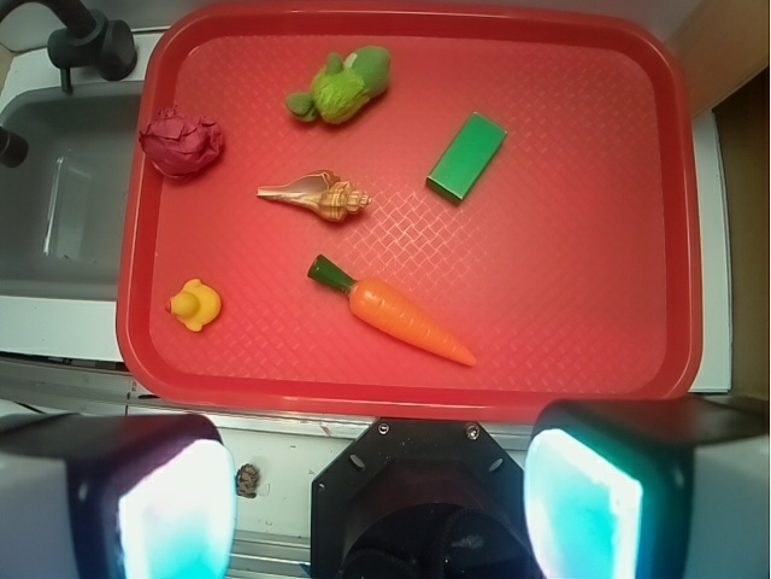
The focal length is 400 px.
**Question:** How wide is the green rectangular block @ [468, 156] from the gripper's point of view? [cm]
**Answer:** 3.1 cm

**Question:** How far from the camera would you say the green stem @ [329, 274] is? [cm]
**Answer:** 26.4 cm

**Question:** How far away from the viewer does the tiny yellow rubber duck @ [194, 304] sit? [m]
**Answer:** 0.272 m

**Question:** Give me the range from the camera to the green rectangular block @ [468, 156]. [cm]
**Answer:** 27.8 cm

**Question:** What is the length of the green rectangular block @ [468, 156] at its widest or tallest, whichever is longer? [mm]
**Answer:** 65 mm

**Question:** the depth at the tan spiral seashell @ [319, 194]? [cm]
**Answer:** 27.0 cm

